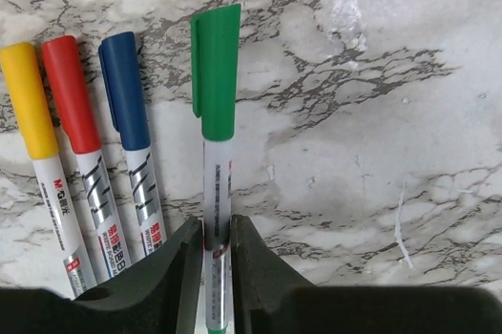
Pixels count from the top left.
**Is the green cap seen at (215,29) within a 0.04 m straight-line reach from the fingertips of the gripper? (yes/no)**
no

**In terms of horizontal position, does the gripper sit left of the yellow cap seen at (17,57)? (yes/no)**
no

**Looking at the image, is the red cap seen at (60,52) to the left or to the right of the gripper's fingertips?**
left

